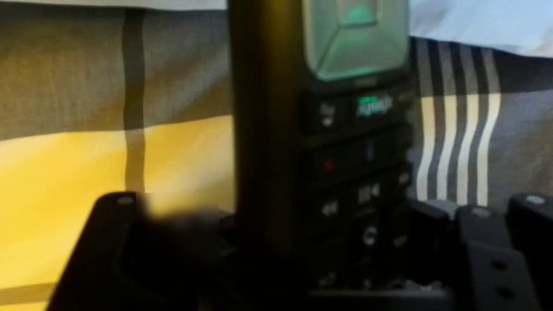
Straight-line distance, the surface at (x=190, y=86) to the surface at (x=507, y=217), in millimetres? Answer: 142 millimetres
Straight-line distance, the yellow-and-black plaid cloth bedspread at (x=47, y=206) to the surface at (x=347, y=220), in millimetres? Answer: 171 millimetres
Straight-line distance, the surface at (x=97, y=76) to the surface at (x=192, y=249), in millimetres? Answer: 137 millimetres
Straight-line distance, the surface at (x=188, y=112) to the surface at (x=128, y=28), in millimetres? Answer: 47 millimetres
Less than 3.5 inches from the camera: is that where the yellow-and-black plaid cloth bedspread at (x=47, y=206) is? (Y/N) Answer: N
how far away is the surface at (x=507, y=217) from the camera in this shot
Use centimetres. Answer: 14 centimetres
